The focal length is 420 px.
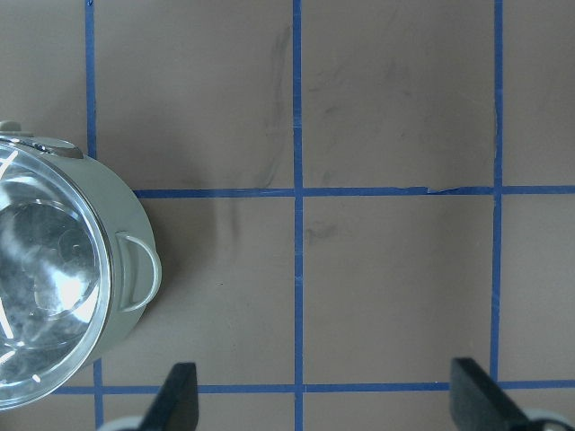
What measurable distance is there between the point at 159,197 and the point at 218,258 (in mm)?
100

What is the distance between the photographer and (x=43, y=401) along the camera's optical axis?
0.50 metres

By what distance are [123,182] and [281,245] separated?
18.9cm

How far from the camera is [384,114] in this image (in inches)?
19.13

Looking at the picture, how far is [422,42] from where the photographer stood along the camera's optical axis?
1.579ft

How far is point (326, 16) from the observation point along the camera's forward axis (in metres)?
0.48

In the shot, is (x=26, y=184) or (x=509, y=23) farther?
(x=509, y=23)

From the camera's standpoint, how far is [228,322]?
1.636 feet

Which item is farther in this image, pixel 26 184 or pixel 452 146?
pixel 452 146

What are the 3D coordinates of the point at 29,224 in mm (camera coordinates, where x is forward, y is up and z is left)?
(434, -12, 277)

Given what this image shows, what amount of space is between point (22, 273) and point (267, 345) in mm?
279

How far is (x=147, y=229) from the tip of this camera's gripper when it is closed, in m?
0.32

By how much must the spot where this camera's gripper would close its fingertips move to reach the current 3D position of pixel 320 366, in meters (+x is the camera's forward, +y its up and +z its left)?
(0.342, -0.126, -0.022)

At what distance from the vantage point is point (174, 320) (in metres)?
0.50

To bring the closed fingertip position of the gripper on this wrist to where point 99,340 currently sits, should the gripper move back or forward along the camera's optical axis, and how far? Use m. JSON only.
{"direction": "forward", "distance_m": 0.203}

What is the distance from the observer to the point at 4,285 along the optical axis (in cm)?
43.5

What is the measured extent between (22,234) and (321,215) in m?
0.32

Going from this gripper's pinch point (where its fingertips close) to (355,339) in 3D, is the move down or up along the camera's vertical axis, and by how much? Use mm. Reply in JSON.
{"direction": "down", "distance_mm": 93}

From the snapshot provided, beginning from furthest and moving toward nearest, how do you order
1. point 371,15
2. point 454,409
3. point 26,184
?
point 371,15 → point 26,184 → point 454,409

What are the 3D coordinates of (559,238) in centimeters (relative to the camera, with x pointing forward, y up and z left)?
(49.5, -3.1, -31.9)

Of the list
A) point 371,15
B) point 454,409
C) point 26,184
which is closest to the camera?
point 454,409

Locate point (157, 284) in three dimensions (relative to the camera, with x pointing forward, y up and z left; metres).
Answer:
(0.370, -0.064, 0.121)

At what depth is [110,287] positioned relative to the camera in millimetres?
356

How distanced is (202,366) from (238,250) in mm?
149

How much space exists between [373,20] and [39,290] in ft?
1.55

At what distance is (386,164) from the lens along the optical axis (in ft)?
1.60
